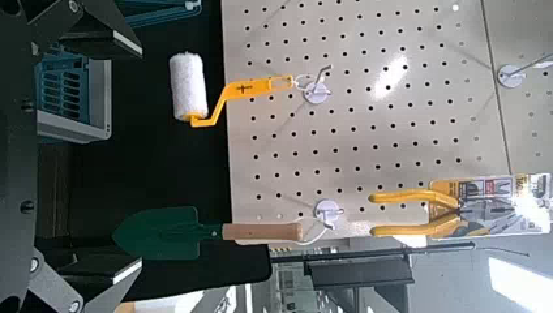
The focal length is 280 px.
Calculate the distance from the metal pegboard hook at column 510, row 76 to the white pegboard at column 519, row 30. 0.074 metres
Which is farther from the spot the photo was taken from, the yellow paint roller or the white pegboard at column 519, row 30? the white pegboard
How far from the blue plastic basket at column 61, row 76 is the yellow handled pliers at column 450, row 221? 0.462 metres
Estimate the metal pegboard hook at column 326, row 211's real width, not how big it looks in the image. 0.037 metres
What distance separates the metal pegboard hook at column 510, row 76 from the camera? 0.404 metres
